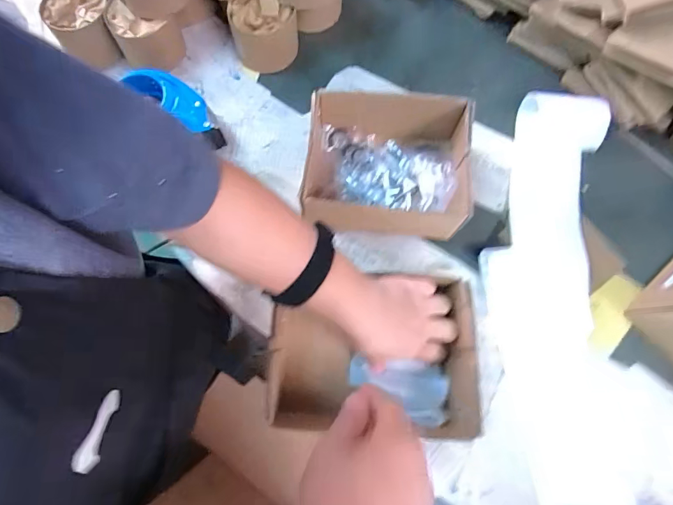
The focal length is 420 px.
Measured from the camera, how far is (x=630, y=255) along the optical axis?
605mm

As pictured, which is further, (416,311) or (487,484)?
(487,484)

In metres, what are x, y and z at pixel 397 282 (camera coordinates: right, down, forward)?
(0.057, 0.028, 0.434)

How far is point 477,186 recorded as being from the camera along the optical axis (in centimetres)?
57.3

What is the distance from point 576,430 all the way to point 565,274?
0.556ft

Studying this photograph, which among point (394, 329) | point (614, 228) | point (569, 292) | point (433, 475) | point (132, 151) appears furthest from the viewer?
point (614, 228)

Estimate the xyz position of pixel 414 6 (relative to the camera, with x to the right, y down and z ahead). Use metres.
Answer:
(0.116, -0.378, 0.637)

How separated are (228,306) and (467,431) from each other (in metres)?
0.287

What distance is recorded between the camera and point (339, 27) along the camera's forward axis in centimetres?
62.4

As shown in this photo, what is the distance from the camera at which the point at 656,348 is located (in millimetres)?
531

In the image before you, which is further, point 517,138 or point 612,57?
point 517,138

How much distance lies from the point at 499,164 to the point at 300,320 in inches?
13.01

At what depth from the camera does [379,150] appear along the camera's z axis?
1.835ft

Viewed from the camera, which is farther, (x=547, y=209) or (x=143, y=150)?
(x=547, y=209)

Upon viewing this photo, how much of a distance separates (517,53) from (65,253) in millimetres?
630

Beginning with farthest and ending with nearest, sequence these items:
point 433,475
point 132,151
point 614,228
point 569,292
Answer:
1. point 614,228
2. point 569,292
3. point 433,475
4. point 132,151

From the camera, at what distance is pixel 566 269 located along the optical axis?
550 millimetres

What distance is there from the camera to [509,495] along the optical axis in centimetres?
49.0

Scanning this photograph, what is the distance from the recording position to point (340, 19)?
2.033 ft

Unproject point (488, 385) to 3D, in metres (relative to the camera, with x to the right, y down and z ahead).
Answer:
(0.167, 0.147, 0.520)

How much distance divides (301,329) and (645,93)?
19.71 inches

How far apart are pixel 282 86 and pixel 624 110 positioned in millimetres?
442

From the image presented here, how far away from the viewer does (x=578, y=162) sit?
0.581 metres
